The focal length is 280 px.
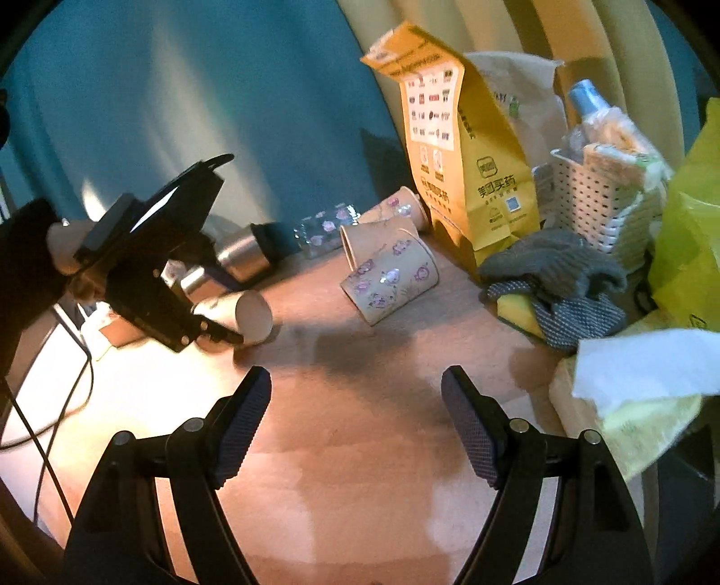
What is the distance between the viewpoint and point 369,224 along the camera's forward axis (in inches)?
12.28

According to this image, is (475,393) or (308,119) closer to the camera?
(475,393)

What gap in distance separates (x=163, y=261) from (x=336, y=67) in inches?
14.24

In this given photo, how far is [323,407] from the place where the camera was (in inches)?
8.72

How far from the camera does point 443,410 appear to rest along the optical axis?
18.6 centimetres

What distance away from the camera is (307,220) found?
41.1 cm

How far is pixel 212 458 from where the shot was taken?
62 mm

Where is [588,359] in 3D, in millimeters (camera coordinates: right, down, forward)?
(123, 34, 104)

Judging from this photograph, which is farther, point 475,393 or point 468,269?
point 468,269

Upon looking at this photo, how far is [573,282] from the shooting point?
0.14 meters

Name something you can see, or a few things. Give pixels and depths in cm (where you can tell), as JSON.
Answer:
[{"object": "grey cloth", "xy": [553, 266], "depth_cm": 16.3}, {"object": "steel tumbler", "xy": [245, 252], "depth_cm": 38.7}, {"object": "wooden table", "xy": [360, 450], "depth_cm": 18.2}, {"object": "yellow paper bag", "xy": [455, 148], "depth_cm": 19.7}, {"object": "patterned glass", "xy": [326, 227]}]

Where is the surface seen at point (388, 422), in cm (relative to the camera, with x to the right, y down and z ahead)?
(2.6, 9.7, 19.3)

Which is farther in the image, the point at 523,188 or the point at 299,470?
the point at 523,188

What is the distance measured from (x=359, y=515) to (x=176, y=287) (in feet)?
1.45

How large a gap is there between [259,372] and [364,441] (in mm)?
122

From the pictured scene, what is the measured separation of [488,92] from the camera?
162mm

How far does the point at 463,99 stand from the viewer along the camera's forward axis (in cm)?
16.8

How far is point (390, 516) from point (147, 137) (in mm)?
589
